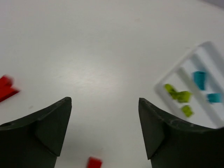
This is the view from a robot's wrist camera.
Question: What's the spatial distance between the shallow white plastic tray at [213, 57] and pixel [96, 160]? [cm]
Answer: 52.6 cm

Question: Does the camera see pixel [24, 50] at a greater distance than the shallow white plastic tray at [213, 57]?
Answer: no

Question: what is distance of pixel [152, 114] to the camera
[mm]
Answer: 104 mm

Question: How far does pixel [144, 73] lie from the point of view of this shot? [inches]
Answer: 16.9 in

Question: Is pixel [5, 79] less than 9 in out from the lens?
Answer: no

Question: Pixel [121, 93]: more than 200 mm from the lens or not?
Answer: yes

